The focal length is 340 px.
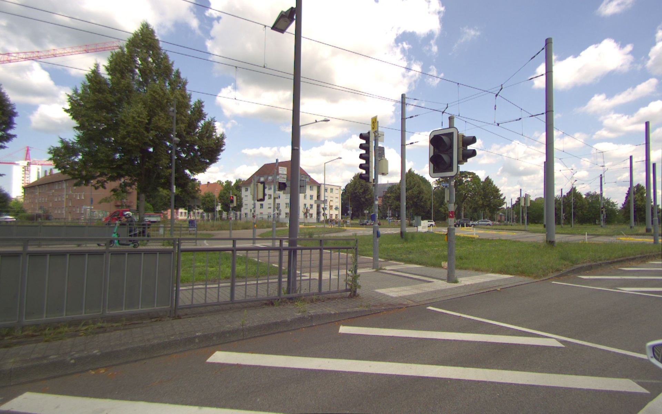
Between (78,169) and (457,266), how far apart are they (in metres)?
25.8

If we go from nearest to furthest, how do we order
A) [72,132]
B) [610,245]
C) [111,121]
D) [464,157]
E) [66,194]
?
[464,157]
[610,245]
[72,132]
[111,121]
[66,194]

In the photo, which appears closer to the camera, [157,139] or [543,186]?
[543,186]

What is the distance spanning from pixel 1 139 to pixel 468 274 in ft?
95.0

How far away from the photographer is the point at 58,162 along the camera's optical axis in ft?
70.6

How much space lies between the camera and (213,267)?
28.5 ft

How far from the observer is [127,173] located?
2376 cm

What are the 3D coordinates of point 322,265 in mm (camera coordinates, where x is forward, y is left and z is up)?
(9605, 321, -1524)

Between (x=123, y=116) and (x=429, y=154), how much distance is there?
2116 cm

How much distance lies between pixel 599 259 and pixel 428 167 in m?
6.34

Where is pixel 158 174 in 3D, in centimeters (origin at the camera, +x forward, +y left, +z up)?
(2630, 1360, 259)

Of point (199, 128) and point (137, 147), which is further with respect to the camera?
point (199, 128)

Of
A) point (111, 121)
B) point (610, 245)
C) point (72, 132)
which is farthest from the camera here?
point (111, 121)

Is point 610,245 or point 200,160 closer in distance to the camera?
point 610,245

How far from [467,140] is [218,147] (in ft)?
73.8

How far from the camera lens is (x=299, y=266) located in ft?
30.7

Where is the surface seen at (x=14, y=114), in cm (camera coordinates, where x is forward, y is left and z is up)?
(2195, 2061, 593)

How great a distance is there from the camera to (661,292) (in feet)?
20.9

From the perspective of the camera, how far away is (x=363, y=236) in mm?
20336

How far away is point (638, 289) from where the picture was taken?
6656mm

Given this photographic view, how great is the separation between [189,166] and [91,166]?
620 cm

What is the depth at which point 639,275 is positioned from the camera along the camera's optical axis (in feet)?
26.4

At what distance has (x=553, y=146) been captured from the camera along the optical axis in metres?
14.1
